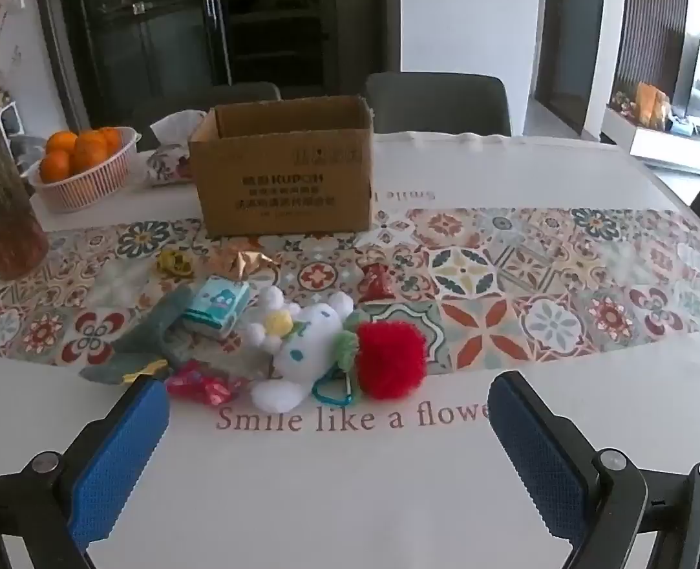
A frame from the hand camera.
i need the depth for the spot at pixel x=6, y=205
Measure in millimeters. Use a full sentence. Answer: The range from the camera to the spot at pixel x=6, y=205 is 438 millimeters.
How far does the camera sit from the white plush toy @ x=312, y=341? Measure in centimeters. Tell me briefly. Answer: The depth of the white plush toy @ x=312, y=341 is 35.7 centimeters.
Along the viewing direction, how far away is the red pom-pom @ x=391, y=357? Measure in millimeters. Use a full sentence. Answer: The red pom-pom @ x=391, y=357 lies at roughly 343 millimeters from the camera.
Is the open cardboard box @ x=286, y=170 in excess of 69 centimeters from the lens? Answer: Nope.
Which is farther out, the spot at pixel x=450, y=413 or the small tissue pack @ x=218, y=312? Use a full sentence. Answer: Checking the spot at pixel x=450, y=413 against the small tissue pack @ x=218, y=312, the farther from the camera turns out to be the small tissue pack @ x=218, y=312.
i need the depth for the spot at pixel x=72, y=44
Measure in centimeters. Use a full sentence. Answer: Relative to the camera, the spot at pixel x=72, y=44 sits at a depth of 127.4 centimeters.
